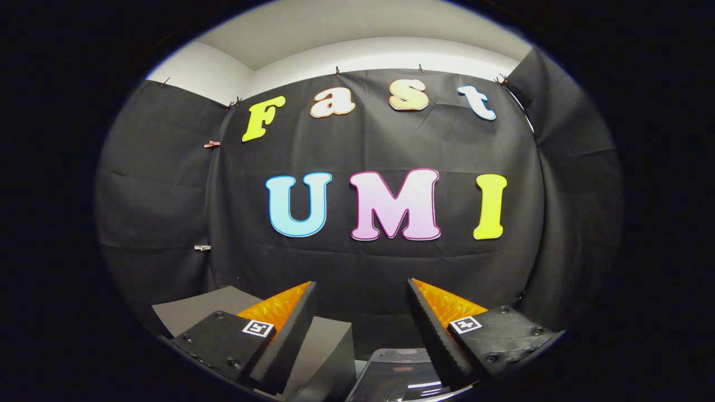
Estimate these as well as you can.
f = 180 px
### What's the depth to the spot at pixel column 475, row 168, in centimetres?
66.6 centimetres

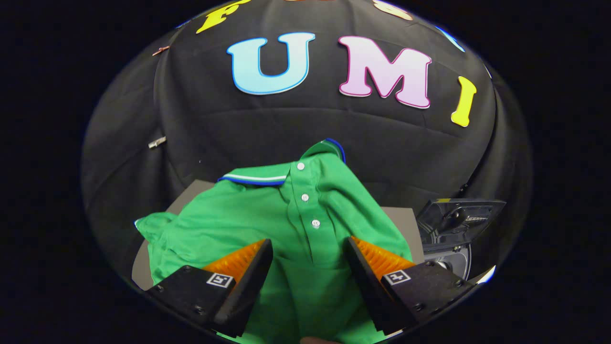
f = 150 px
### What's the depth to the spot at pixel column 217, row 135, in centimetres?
63.8 centimetres

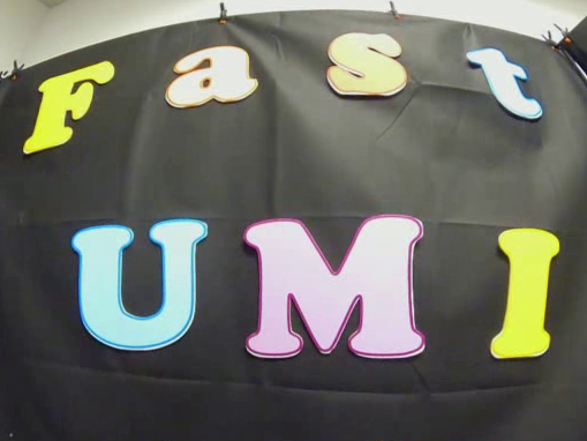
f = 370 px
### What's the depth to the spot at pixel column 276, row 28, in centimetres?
92.9 centimetres

